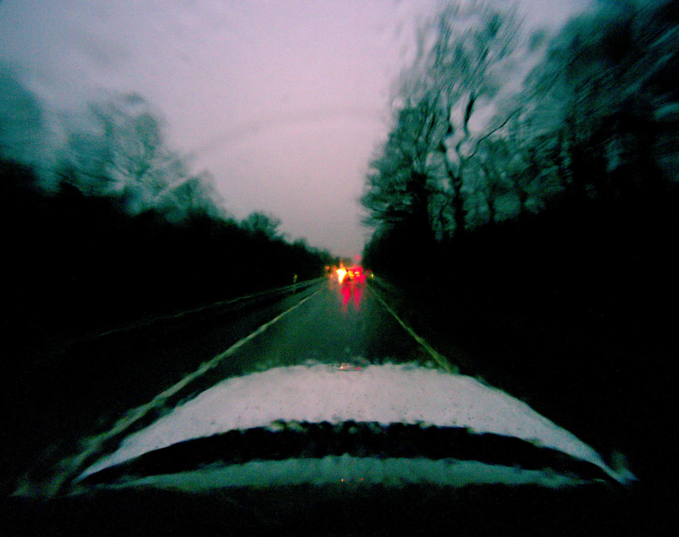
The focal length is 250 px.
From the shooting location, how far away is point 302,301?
483 inches

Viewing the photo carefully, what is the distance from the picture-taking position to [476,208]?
20.0 meters

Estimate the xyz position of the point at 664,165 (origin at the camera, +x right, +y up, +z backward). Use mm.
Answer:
(7548, 2349, -5979)

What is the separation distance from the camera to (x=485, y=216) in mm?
17133

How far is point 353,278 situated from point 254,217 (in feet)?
75.3

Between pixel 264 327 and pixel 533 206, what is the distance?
1361 centimetres

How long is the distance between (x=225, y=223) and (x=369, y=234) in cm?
1795

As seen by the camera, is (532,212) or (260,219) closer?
(532,212)

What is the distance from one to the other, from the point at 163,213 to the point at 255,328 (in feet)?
56.3

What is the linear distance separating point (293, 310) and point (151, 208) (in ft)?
47.0

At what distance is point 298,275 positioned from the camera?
30385 millimetres

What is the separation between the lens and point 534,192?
11196 millimetres

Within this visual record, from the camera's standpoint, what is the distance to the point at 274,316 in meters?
7.76

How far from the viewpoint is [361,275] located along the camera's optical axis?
2479 cm

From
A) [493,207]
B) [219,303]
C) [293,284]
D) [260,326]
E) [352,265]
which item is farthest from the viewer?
[293,284]

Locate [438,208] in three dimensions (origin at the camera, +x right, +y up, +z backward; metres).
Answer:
(7.68, 4.74, -20.69)

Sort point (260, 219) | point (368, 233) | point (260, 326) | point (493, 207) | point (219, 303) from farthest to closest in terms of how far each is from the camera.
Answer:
point (260, 219)
point (368, 233)
point (493, 207)
point (219, 303)
point (260, 326)

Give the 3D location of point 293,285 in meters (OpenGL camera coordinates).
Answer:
(-6.02, -2.22, -30.04)

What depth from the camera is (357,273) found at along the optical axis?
24685mm

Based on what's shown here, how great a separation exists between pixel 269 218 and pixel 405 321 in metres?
35.5

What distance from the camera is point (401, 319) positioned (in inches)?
290

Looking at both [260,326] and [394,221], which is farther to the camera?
[394,221]

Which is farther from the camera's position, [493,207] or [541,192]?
[493,207]
